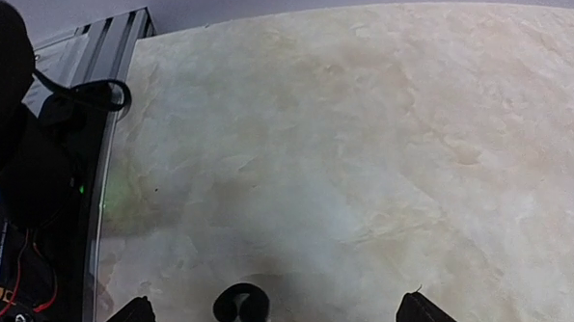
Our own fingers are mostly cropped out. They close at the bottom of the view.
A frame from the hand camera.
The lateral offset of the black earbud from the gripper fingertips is 0.4 inches to the left.
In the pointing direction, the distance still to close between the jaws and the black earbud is 1.4 inches.
